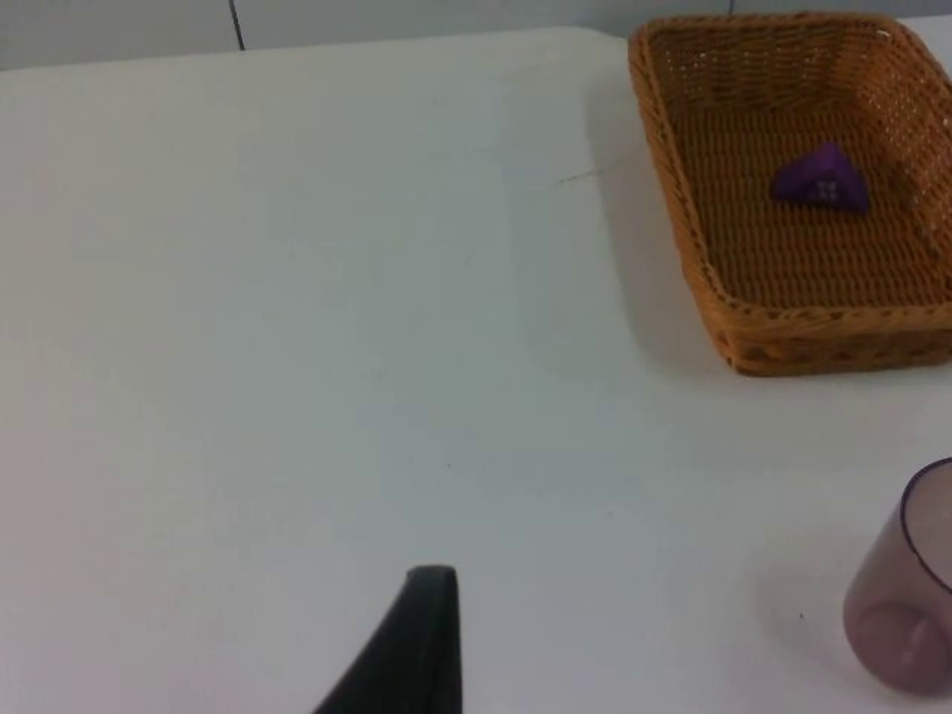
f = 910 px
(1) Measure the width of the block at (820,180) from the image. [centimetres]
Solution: 5.3 centimetres
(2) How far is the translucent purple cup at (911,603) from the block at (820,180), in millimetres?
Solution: 317 millimetres
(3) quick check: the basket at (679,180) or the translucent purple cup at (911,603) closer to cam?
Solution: The translucent purple cup
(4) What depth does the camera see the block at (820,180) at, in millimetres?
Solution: 585 millimetres
